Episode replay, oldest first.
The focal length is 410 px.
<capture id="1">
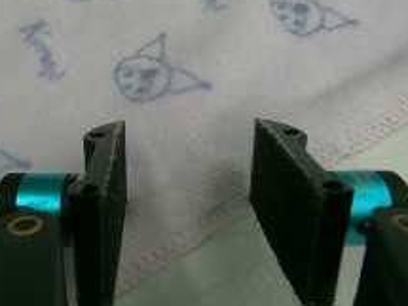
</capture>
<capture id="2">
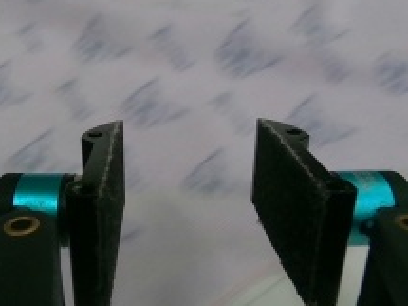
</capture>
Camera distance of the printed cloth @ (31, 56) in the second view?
About 21.1 cm
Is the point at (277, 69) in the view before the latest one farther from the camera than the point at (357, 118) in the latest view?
No
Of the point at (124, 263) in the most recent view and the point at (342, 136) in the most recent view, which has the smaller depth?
The point at (124, 263) in the most recent view
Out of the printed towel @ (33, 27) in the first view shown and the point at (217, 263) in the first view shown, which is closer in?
The point at (217, 263) in the first view shown
